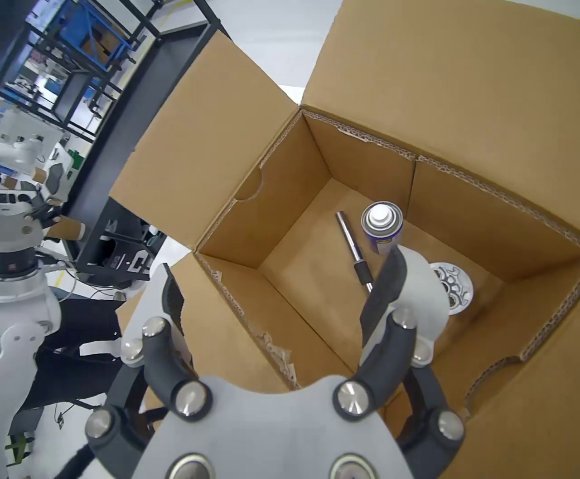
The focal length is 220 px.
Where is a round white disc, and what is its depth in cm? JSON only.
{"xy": [453, 282], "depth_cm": 23.3}
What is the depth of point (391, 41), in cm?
18.6
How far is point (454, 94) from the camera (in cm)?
16.2
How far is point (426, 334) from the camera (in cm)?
7.8
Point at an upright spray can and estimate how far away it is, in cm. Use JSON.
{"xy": [382, 227], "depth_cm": 24.0}
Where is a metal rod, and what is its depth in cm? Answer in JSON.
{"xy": [356, 253], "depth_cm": 33.0}
